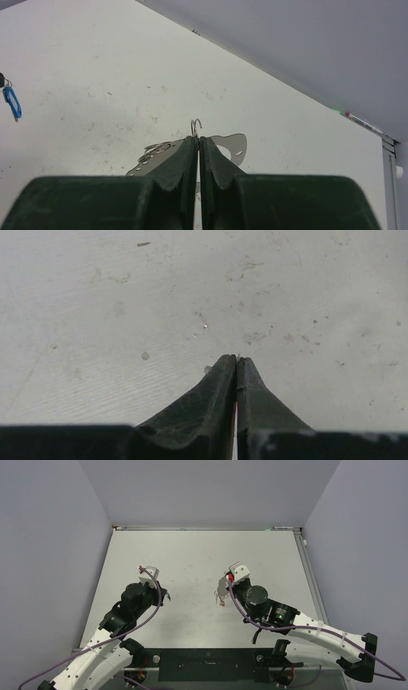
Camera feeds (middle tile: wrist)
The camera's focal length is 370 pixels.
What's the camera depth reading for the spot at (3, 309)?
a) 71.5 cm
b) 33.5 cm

b) 33.5 cm

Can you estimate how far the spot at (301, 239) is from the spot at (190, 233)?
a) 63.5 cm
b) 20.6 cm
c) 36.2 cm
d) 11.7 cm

d) 11.7 cm

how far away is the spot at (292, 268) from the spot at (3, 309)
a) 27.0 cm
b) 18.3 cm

a) 27.0 cm

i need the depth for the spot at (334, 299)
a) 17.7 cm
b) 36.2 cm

b) 36.2 cm

